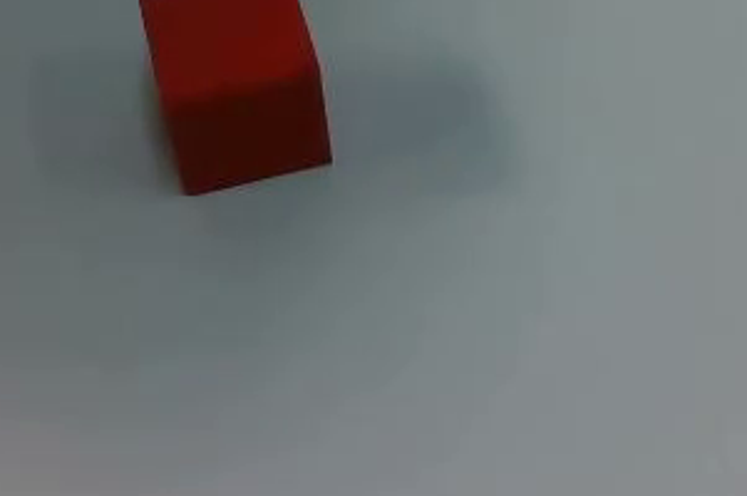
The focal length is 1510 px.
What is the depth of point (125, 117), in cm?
51.5
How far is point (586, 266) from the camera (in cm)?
46.5
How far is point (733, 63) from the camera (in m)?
0.516
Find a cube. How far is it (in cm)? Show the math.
Location: (234, 73)
Edges: (158, 94), (315, 58)
Span in pixels = √((315 - 158)² + (94 - 58)²) = 161 px
Real span ≈ 4.9 cm
Distance from the camera = focal length · real span / span in pixels = 1510 · 4.9 / 161 = 46.0 cm
